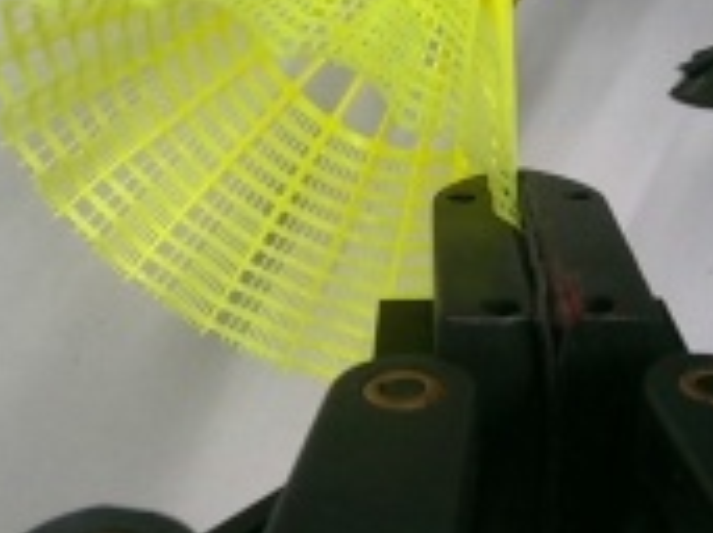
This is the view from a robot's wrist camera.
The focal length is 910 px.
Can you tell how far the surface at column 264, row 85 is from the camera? approx. 14.8 cm
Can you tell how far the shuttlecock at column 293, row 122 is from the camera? approx. 15.0 cm
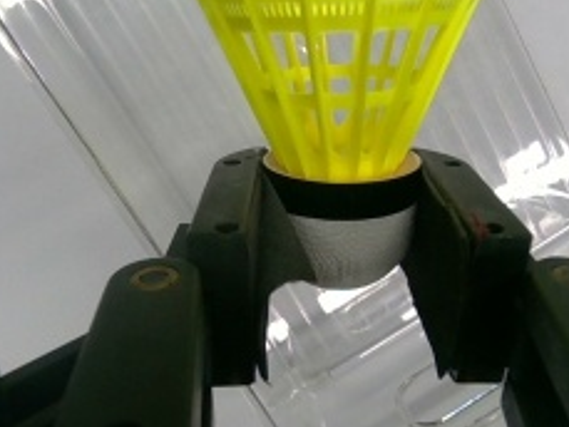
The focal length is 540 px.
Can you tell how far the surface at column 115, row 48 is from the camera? approx. 20.6 cm
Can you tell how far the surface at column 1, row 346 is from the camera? approx. 21.9 cm
